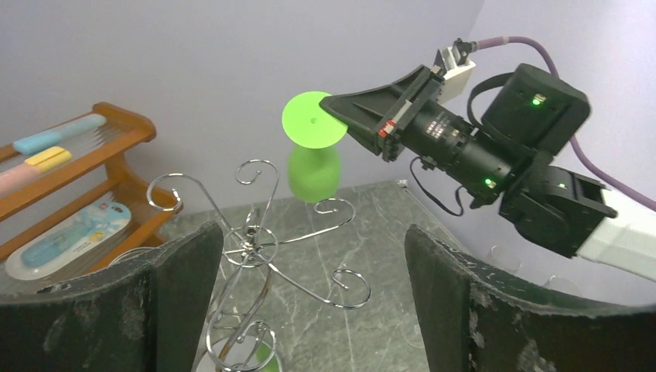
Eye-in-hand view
the point at 101,318 camera depth: 69 mm
the point at 446,156 → the point at 101,318 length: 314 mm
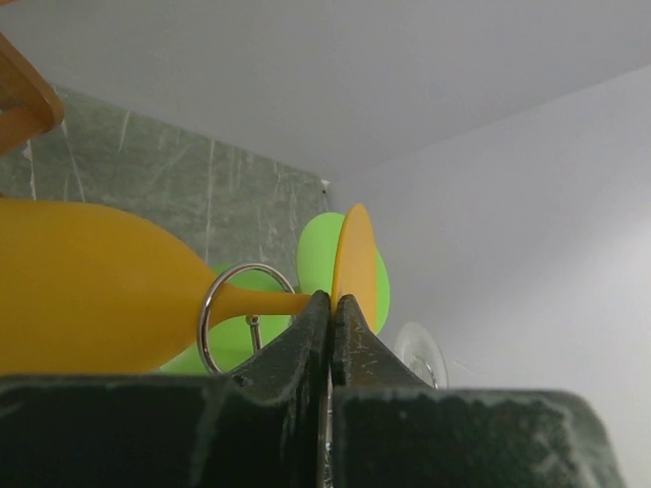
the point at 500,356 camera depth: 831 mm
the point at 400,121 → the point at 500,356 length: 488 mm
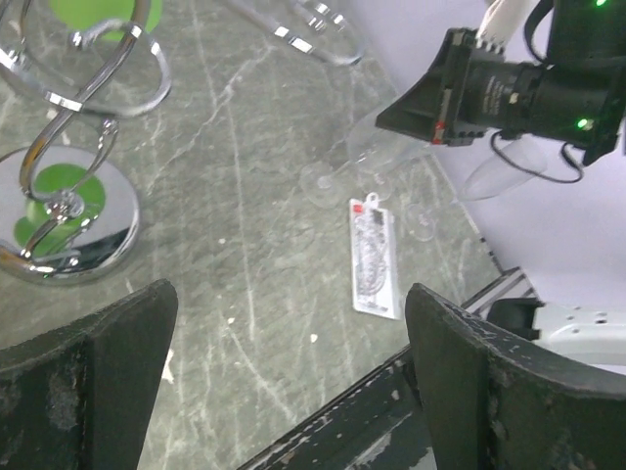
the point at 161,105 camera depth: 528 mm
the point at 161,105 → the point at 601,153 length: 472 mm
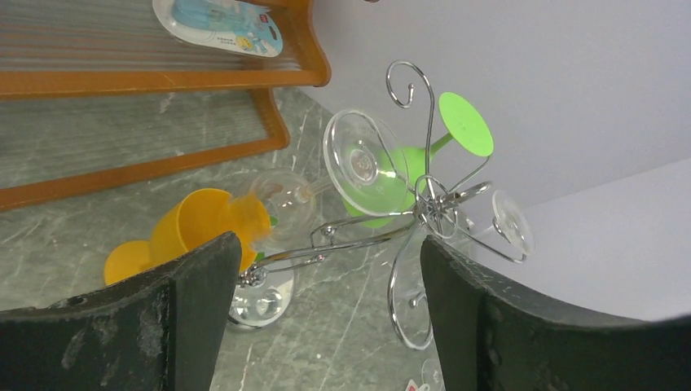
the point at 207,180 camera depth: 510 mm
the point at 207,180 → the point at 148,199 length: 87 mm
